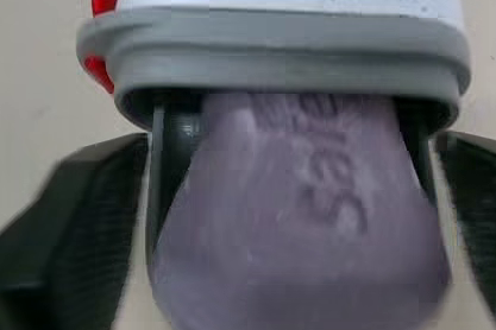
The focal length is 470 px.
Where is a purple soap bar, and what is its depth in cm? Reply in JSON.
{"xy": [301, 254], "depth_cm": 7.1}
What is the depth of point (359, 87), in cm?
7.8
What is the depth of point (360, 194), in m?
0.075
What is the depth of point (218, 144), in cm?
8.0
